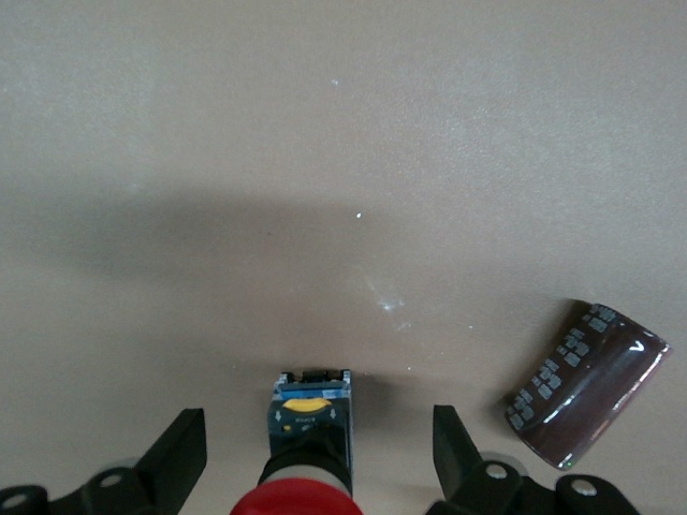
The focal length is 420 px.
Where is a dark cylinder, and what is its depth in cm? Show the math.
Pixel: (584, 385)
Opposite edges: (530, 448), (629, 318)
Span in pixels = sqrt((629 - 530)^2 + (448 - 318)^2) = 163 px
True span ≈ 6.1 cm
Depth = focal length * true span / span in pixels = 420 * 6.1 / 163 = 15.7 cm
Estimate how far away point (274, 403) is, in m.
0.148
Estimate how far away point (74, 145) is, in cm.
15.8
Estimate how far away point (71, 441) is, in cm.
17.8
